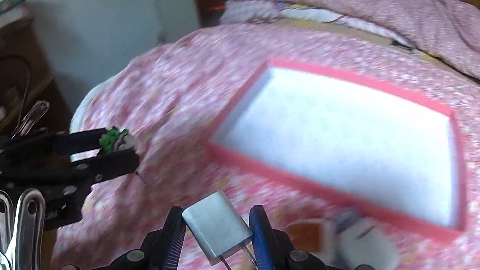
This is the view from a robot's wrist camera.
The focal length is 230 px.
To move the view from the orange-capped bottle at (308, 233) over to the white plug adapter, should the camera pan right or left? left
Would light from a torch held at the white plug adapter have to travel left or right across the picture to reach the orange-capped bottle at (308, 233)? right
